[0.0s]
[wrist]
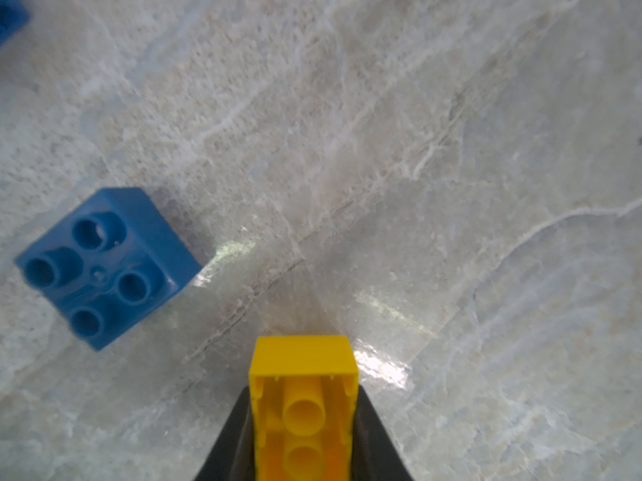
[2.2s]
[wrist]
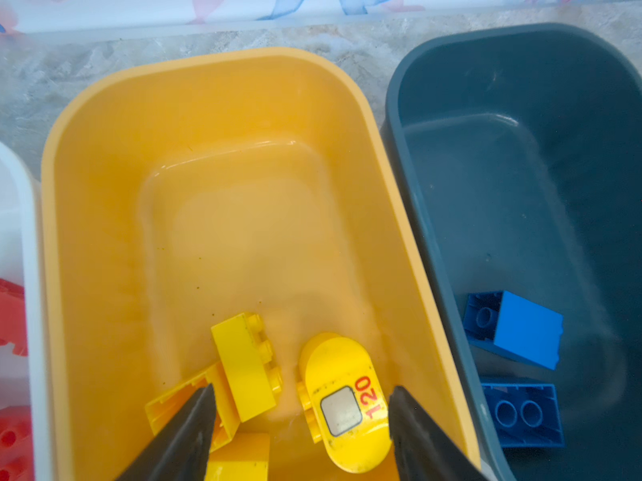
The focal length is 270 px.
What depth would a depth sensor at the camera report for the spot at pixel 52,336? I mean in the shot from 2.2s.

Around 10.1 centimeters.

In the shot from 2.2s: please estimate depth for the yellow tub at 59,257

It's 10.9 centimeters away.

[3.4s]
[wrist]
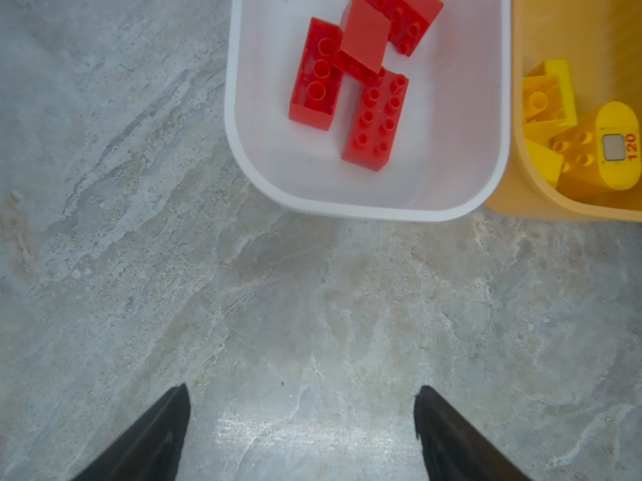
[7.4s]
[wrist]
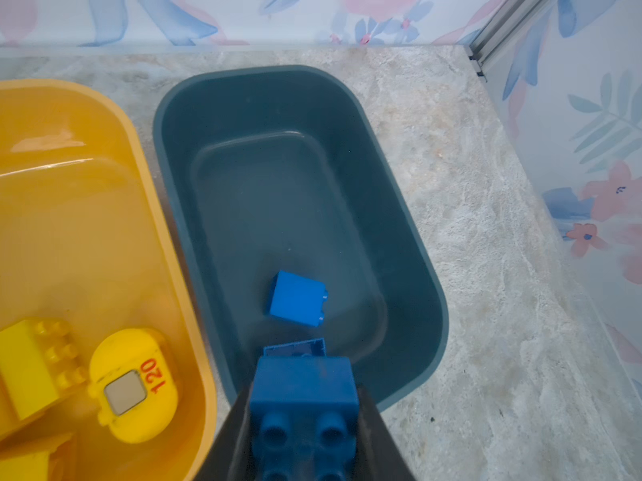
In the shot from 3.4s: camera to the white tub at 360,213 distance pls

Somewhere near 14.6 centimeters.

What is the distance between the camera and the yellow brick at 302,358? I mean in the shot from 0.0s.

The camera is 8.3 centimeters from the yellow brick at 302,358.

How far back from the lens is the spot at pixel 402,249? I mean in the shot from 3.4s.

22.0 centimeters from the camera.

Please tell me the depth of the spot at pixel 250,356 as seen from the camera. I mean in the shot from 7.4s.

It's about 20.7 centimeters away.

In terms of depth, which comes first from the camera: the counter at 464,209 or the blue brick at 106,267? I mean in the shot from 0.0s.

The blue brick, it seems.

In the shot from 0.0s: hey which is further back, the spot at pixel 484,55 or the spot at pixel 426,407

My answer is the spot at pixel 426,407.

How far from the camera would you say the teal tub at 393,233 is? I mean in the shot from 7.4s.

I'd say 22.8 centimeters.

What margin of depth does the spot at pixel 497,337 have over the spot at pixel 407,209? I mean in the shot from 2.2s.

Something like 2.2 centimeters.

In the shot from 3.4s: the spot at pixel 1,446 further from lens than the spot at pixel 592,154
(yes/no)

No.

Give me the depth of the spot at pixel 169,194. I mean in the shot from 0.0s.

8.5 centimeters, roughly.

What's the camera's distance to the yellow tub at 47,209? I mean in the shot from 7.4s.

Roughly 18.9 centimeters from the viewpoint.

